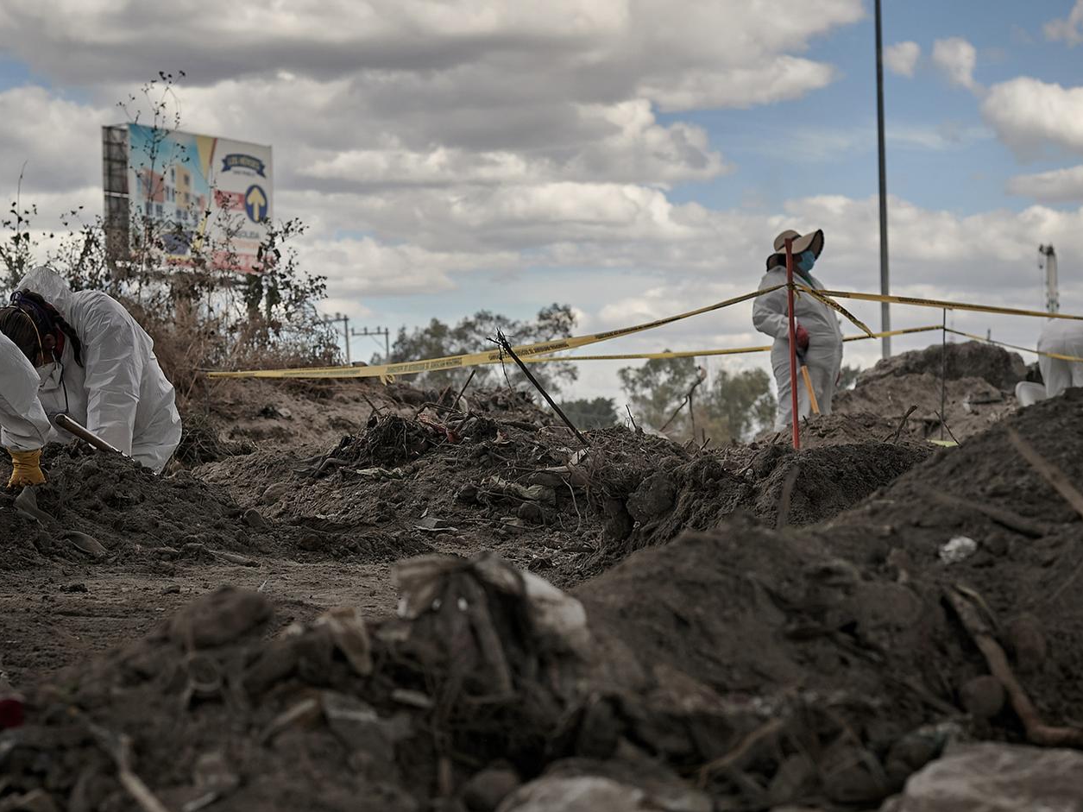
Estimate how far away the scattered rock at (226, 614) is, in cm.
326.1
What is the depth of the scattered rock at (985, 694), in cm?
349.6
